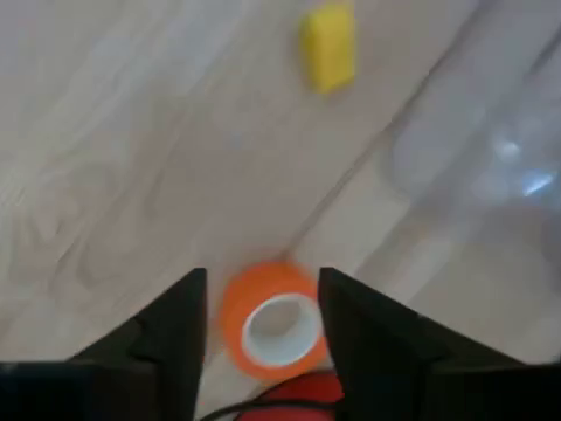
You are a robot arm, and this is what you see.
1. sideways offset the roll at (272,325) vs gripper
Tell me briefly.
18 millimetres right to line up with the roll at (272,325).
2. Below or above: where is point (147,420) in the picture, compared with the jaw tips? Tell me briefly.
In the picture, point (147,420) is below the jaw tips.
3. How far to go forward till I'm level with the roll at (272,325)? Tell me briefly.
The roll at (272,325) is 95 millimetres ahead.
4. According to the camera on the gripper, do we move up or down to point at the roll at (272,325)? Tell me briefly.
That's a move down.
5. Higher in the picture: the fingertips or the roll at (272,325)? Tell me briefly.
The fingertips are higher in the picture.
